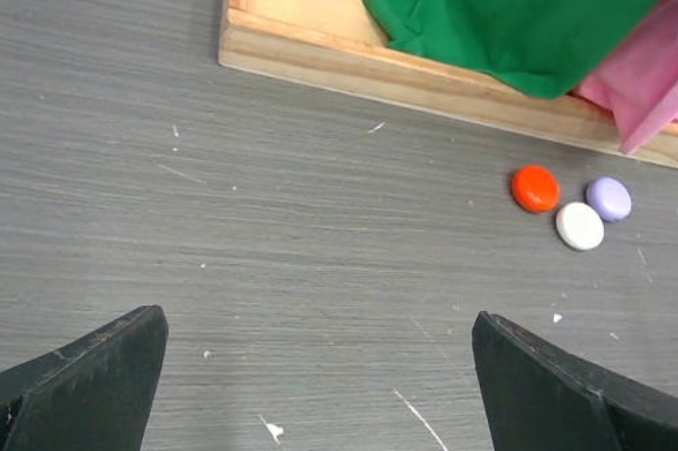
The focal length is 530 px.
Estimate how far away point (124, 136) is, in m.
0.407
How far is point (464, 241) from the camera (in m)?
0.476
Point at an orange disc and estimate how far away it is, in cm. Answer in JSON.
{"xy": [535, 190], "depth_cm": 50.7}
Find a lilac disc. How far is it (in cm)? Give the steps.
Pixel: (608, 195)
Edge pixels: (594, 182), (627, 216)
Size in pixels = √((627 − 594)² + (216 − 182)²) = 47 px
Actual size ≈ 4.8 cm
Depth = focal length × actual size ÷ size in pixels = 530 × 4.8 ÷ 47 = 54.1 cm
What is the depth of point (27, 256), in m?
0.346
